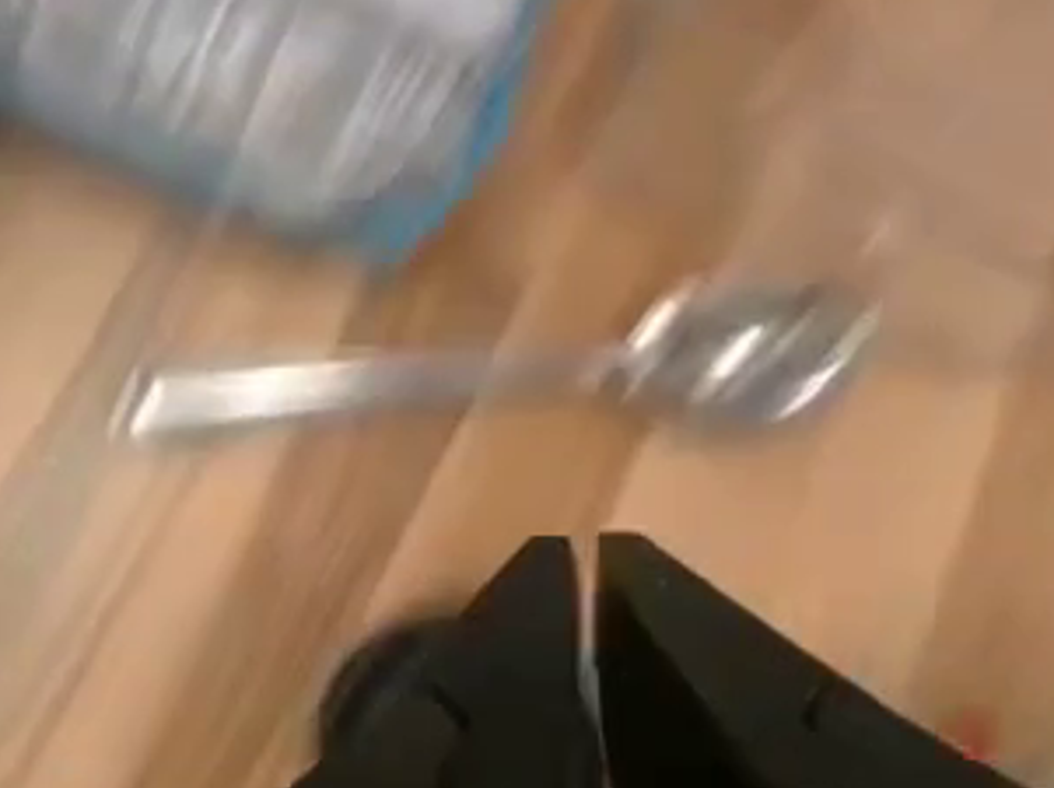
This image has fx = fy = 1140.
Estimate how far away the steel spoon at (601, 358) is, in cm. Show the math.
True size: about 15.4 cm
Edges: (249, 365), (861, 354)
Apparent size = sqrt((861 - 249)^2 + (365 - 354)^2) = 612 px
Distance = focal length * true size / apparent size = 1140 * 15.4 / 612 = 28.7 cm
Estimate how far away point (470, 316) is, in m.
0.291
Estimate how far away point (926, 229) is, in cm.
32.1
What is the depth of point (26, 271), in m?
0.274
